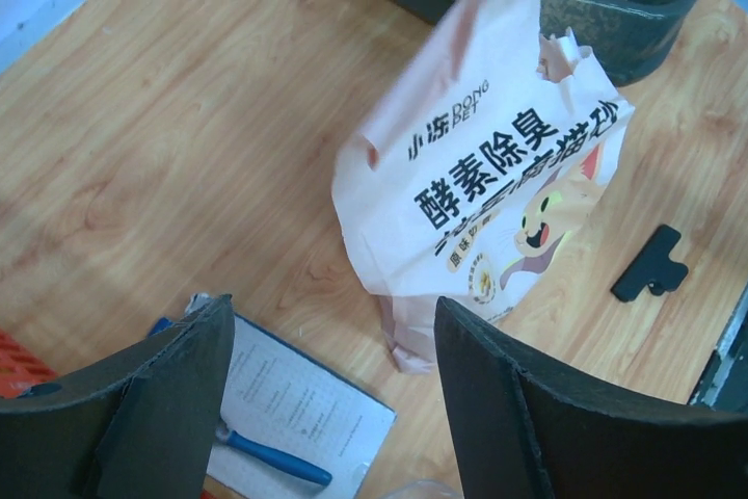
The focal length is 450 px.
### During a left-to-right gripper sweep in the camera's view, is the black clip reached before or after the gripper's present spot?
after

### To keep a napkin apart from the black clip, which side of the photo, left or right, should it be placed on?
left

